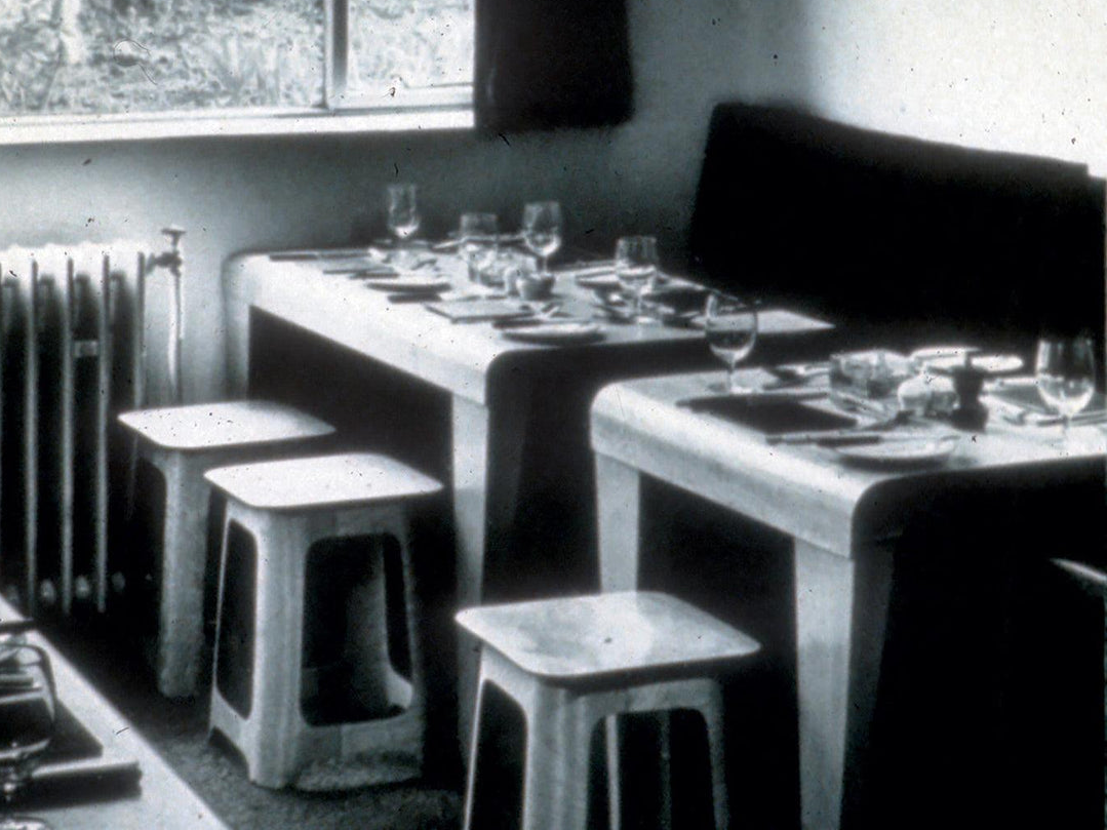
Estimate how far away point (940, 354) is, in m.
2.859
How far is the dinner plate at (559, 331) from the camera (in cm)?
307.6
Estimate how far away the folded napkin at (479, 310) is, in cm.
332.2
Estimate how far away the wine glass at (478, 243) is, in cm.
365.8
